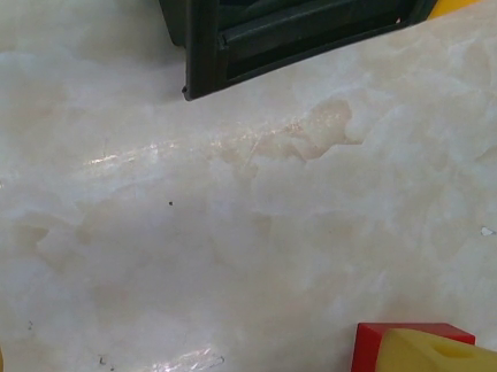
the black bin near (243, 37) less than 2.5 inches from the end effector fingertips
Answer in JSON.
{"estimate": false}
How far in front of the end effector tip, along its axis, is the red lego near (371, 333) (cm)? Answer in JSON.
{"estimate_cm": 11.1}
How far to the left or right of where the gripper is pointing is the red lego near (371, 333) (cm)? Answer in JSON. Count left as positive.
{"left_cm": -9.7}
